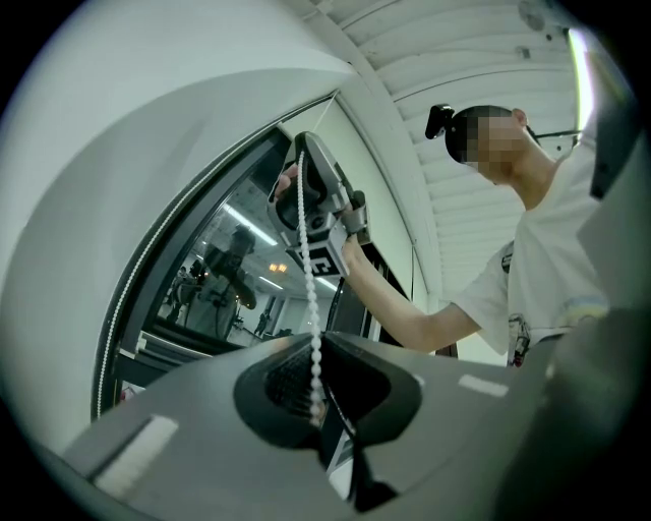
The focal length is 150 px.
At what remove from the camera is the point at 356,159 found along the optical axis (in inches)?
29.72

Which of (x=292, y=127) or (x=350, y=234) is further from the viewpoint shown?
(x=292, y=127)

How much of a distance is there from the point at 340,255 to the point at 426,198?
1663 millimetres

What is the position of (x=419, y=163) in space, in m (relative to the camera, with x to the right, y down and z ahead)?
(0.864, -0.872, 1.093)

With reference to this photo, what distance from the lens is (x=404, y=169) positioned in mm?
1038

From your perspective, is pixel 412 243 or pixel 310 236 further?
pixel 412 243

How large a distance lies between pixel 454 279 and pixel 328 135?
3245 mm

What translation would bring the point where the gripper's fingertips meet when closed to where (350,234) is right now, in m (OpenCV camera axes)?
(0.031, -0.091, 0.099)

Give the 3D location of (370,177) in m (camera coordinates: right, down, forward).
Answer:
(0.307, -0.530, 0.876)

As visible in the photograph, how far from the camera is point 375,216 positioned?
832 mm

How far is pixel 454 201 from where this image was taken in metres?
1.307

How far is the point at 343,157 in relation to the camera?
0.642 metres

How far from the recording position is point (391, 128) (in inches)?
32.54

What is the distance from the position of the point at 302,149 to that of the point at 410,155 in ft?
4.300

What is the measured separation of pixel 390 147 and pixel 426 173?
1.846 ft

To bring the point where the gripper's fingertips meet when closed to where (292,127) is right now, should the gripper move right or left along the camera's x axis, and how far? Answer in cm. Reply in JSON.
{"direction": "left", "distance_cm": 10.7}

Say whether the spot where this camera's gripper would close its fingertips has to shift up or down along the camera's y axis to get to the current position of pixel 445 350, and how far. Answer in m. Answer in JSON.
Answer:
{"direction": "down", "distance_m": 1.463}

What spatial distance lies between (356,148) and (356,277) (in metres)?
0.906

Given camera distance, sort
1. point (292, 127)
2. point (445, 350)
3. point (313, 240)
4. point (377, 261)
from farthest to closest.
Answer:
point (445, 350), point (377, 261), point (292, 127), point (313, 240)

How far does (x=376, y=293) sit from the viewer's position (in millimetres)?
255

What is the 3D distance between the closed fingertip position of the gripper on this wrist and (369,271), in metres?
0.162

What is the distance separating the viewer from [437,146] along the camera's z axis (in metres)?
0.945

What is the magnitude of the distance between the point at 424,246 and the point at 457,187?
0.775 metres

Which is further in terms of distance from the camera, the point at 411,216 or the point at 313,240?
the point at 411,216

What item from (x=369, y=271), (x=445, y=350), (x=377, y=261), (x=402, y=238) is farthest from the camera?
(x=445, y=350)

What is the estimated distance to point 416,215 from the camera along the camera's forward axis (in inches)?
53.33

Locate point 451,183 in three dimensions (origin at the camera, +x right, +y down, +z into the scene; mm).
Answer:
(1282, -775, 1166)
